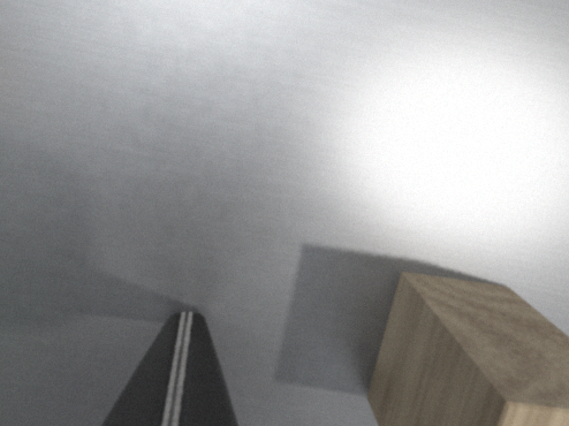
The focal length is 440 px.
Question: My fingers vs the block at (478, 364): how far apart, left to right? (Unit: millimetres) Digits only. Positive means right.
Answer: 56

